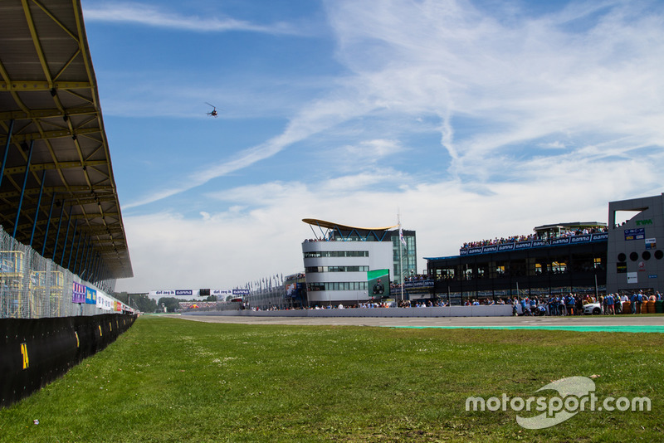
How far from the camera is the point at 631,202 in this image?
58219mm

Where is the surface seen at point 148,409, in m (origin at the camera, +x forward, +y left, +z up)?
(9.09, 3.03, -3.11)

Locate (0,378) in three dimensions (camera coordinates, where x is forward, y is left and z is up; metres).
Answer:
(8.65, 5.22, -2.48)

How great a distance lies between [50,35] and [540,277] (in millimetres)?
71013

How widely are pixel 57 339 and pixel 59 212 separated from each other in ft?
108

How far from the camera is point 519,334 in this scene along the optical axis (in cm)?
1891

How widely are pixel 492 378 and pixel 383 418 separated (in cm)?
316

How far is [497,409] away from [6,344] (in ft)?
25.5

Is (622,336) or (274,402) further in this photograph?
(622,336)

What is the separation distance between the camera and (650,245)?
55719 mm

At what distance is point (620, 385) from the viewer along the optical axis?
822cm

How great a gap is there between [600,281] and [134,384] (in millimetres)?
69179

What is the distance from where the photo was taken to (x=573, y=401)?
25.0 ft

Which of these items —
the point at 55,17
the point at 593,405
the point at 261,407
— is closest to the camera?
the point at 593,405

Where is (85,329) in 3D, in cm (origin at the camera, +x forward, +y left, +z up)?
(1745, 785, -344)

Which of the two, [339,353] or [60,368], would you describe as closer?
[60,368]

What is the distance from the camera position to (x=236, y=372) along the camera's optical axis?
13.4m

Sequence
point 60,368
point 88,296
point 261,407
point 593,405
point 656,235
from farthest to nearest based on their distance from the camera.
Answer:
point 656,235 → point 88,296 → point 60,368 → point 261,407 → point 593,405

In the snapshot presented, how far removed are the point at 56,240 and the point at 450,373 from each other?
36.0 meters

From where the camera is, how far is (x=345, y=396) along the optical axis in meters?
9.33

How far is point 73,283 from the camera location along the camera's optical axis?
2297 cm

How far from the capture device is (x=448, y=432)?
6594 millimetres

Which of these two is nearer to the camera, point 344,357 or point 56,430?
point 56,430
